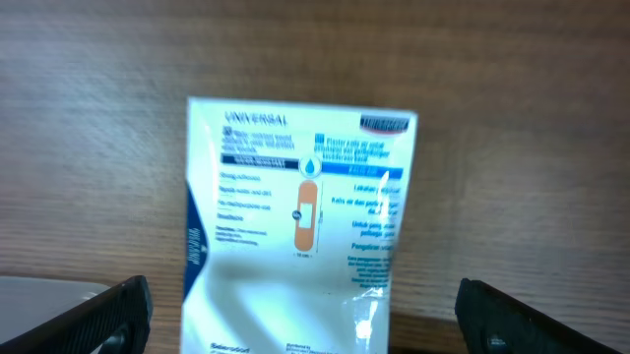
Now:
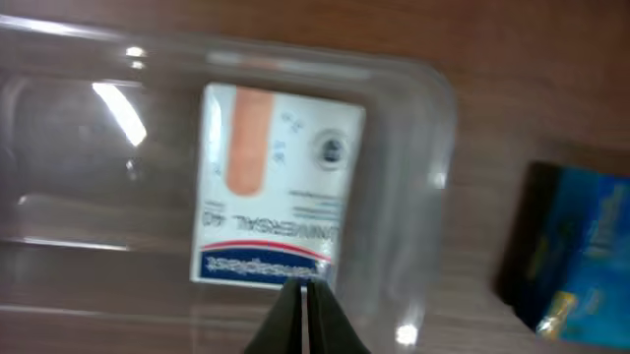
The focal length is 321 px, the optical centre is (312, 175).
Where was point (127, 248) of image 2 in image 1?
out of view
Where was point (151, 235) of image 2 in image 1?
out of view
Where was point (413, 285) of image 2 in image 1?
out of view
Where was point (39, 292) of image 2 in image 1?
out of view
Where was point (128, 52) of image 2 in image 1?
out of view
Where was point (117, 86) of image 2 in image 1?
out of view
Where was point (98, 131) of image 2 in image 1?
out of view
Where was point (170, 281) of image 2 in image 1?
out of view
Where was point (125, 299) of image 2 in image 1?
out of view
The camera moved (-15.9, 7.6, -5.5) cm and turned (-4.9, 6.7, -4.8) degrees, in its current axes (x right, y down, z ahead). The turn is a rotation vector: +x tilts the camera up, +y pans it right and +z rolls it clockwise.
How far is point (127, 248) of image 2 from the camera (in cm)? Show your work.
Match in image 1: out of view, so can't triangulate
Depth ≈ 21.2 cm
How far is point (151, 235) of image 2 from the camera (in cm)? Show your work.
Match in image 1: out of view, so can't triangulate
Depth ≈ 21.1 cm
